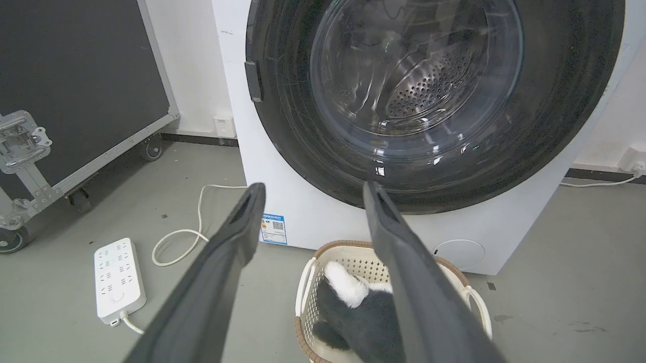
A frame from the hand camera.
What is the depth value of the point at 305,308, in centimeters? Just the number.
42.8
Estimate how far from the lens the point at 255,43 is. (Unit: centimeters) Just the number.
35.3
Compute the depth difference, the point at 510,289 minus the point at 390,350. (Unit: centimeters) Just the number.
19.4
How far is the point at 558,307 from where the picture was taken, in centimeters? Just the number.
55.7
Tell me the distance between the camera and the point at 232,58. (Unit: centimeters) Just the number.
40.1
